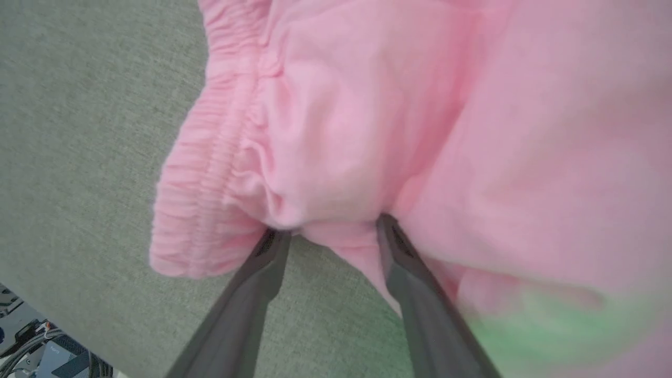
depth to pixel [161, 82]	0.100 meters
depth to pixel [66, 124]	0.110 meters
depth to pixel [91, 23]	0.107 meters
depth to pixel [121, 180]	0.104 meters
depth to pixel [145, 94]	0.101 meters
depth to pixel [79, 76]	0.109 meters
